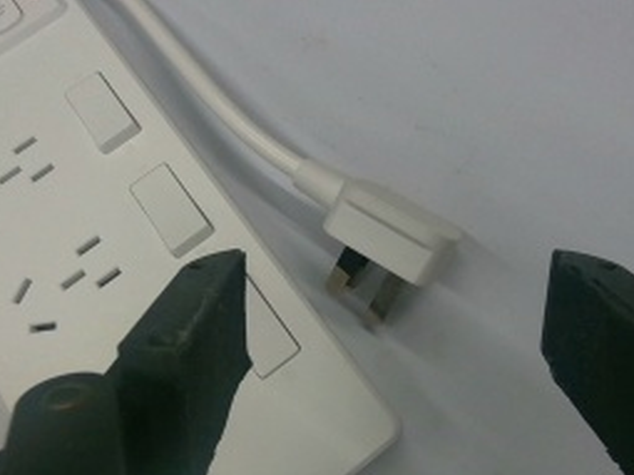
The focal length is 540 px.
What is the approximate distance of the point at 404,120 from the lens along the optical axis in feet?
0.636

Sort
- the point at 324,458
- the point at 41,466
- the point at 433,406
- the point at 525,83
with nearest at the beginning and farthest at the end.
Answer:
the point at 41,466 → the point at 324,458 → the point at 433,406 → the point at 525,83

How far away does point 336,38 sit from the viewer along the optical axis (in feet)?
0.685

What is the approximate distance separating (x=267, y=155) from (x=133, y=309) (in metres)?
0.062

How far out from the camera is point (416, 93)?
0.197 meters

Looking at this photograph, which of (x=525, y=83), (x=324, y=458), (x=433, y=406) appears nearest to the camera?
(x=324, y=458)

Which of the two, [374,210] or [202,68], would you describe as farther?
[202,68]

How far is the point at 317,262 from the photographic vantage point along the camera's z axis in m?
0.182

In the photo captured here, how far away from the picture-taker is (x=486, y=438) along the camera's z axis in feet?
0.513

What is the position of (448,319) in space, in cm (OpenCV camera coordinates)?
(4.2, 2.6, 16.9)

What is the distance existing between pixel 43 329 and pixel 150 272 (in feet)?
0.116

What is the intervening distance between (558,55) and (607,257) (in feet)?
0.252

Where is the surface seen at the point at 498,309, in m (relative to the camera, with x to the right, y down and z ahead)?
(0.058, 0.023, 0.168)

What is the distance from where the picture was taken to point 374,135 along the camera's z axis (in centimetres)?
19.4

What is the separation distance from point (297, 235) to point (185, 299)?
104 mm

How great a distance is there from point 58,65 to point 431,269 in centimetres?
14.5

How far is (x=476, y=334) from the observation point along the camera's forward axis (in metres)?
0.166

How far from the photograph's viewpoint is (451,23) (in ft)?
0.669

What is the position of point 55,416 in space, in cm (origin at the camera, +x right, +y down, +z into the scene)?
(-3.1, 2.1, 6.5)

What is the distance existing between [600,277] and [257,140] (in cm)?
11.7

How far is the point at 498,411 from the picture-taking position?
0.158 meters

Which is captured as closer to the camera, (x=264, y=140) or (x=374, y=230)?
(x=374, y=230)

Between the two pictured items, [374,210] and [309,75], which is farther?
[309,75]
